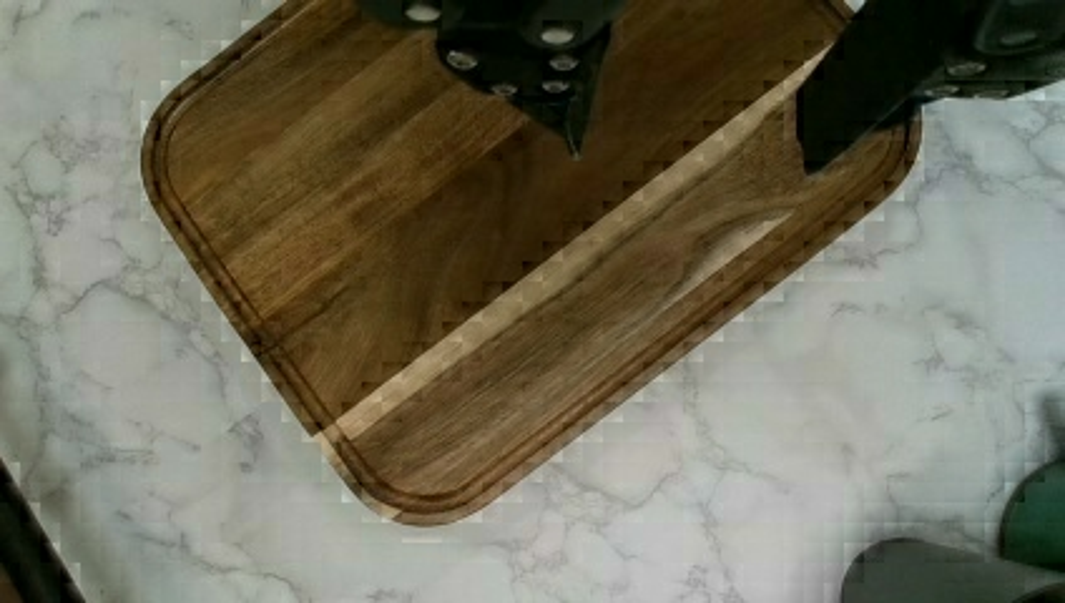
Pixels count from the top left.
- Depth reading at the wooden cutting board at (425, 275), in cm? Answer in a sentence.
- That's 44.7 centimetres.
